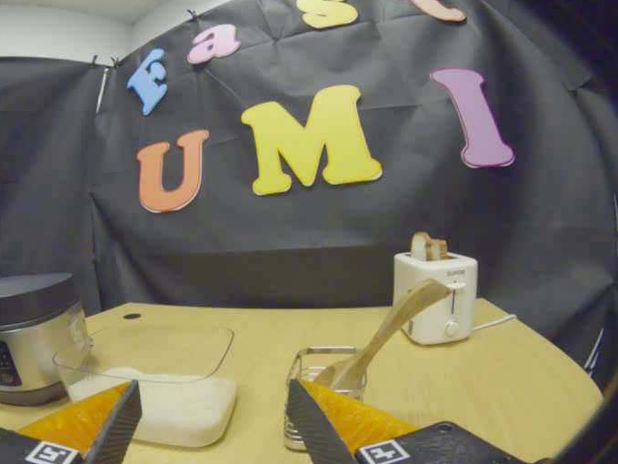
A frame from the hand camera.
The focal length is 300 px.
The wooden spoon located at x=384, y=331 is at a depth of 24 centimeters.
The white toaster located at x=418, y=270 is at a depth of 52 centimeters.
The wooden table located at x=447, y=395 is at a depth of 33 centimeters.
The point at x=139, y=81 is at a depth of 103 centimeters.
